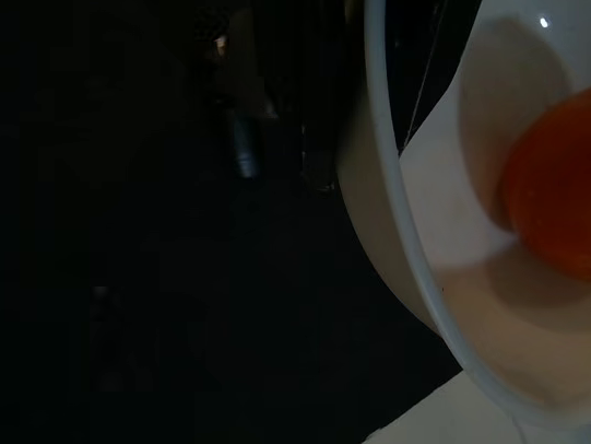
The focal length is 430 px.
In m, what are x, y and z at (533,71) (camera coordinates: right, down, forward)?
(0.078, -0.049, 0.142)

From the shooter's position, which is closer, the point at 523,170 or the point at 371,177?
the point at 371,177

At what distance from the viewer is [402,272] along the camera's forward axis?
69 millimetres

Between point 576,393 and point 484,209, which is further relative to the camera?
point 484,209

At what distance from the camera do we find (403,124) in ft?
0.246

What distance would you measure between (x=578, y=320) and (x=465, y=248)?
0.119 feet

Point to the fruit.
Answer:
[584, 190]

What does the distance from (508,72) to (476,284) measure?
68mm

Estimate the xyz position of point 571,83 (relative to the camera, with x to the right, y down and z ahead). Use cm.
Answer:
(9.2, -4.6, 14.5)

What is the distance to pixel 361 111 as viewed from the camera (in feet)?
0.215

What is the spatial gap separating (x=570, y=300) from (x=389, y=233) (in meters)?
0.090

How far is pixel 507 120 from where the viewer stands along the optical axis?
0.139 metres

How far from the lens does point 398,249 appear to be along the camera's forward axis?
0.217 feet

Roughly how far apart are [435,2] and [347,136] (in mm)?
23

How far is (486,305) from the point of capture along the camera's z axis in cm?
12.2

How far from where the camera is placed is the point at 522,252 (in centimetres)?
13.4

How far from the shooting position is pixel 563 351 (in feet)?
0.368
